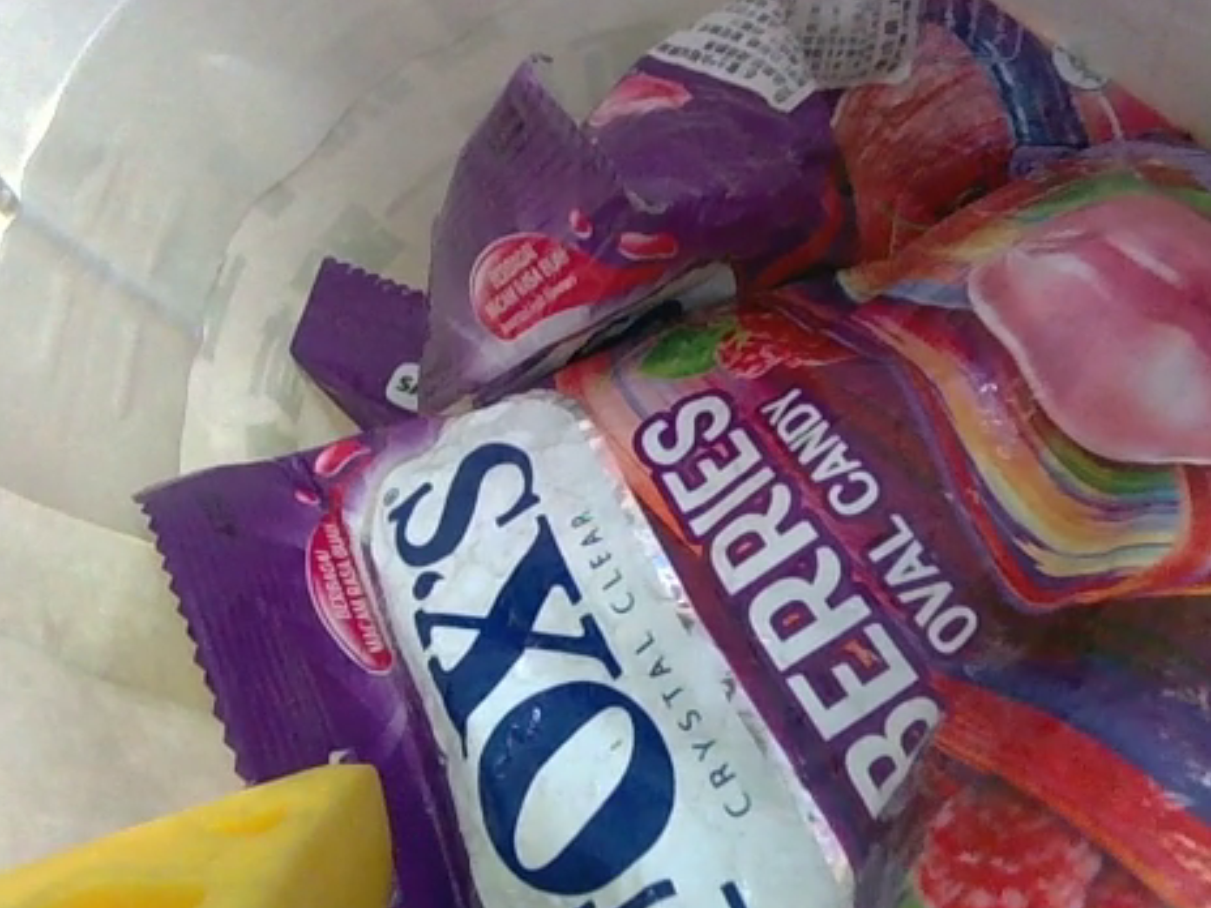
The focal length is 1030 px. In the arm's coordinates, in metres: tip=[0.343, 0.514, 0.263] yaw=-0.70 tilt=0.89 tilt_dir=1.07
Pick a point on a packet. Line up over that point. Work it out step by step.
Packet: pixel (880, 76)
Where the gripper would land: (667, 820)
Offset right in the image ~ 0.027 m
Offset up in the image ~ 0.106 m
Image right, in the arm's axes = (cos(yaw), sin(yaw)) = (cos(-0.70), sin(-0.70)) = (0.765, -0.644)
Image up, in the arm's axes = (-sin(yaw), cos(yaw)) = (0.644, 0.765)
Move = offset right * image right + offset up * image up = 0.027 * (0.765, -0.644) + 0.106 * (0.644, 0.765) = (0.089, 0.064) m
Target = tip + move = (0.343, 0.514) + (0.089, 0.064) = (0.432, 0.578) m
Distance to move = sqrt(0.089**2 + 0.064**2) = 0.110 m
Lined up to begin with (within 0.02 m)? 0.110 >= 0.02, so no
